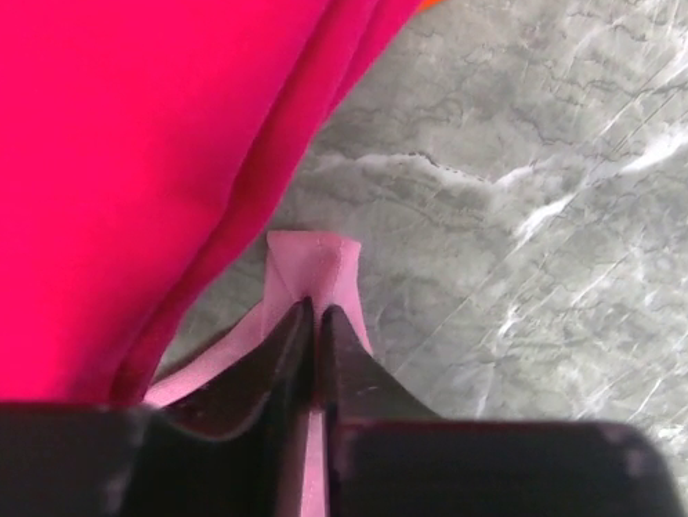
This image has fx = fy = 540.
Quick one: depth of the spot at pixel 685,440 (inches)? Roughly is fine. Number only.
8

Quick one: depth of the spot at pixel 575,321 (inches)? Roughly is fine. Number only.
7

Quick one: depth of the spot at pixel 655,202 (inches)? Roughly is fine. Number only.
7

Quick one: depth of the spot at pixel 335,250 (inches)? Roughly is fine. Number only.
6

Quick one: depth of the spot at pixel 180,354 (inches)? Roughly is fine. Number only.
6

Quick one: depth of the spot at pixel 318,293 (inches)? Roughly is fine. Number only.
6

